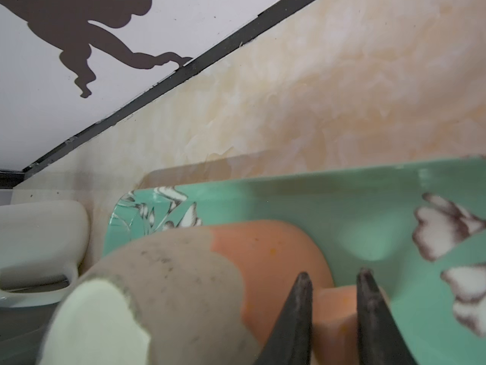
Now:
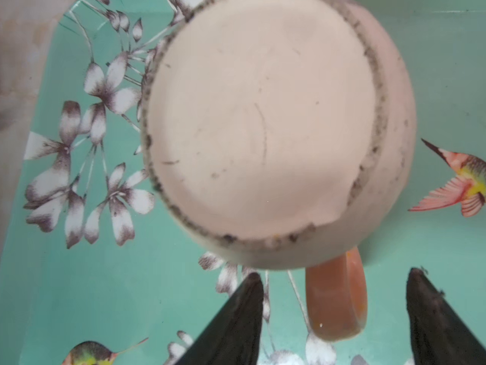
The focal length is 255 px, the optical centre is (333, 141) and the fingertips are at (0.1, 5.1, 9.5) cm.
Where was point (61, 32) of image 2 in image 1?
[109, 229]
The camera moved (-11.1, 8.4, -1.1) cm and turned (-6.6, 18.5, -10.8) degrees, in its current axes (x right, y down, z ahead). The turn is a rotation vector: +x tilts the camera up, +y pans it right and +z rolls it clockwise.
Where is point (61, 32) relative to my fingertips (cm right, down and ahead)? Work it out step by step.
Same point in image 1: (109, 229)
Lens distortion: small
Corrected for the turn = (109, 229) rotated by (6.6, -18.5, 10.8) degrees = (-111, 159)
Parallax in x = -111 - 61 = -172 px
Pixels from centre = -111 - 333 = -444 px
Depth = (focal length · move right - pixels from centre · move ahead) / parallax = (255 · (-11.1) - (-444) · (-1.1)) / (-172) = (-2830.5 - 488.4) / (-172) = -3318.9 / (-172) = 19.3 cm
Right of the camera ≈ -20.6 cm
Down from the camera ≈ -7.7 cm
From the fingertips = (right, down, depth) - fingertips = (-20.6, -7.7, 19.3) - (0.1, 5.1, 9.5) = (-20.7, -12.8, 9.8) cm
Is that point where the fingertips would close? no
